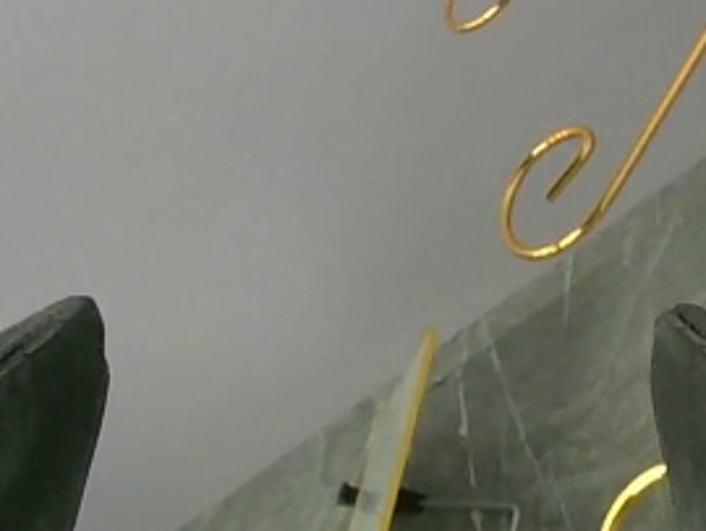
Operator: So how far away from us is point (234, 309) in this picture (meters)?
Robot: 0.808
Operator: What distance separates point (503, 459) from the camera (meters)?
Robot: 0.728
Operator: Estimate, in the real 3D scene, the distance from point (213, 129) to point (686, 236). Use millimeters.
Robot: 327
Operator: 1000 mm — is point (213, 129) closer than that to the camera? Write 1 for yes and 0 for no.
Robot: 1
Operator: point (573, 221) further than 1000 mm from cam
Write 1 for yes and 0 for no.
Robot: 0
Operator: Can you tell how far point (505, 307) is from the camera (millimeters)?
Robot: 804
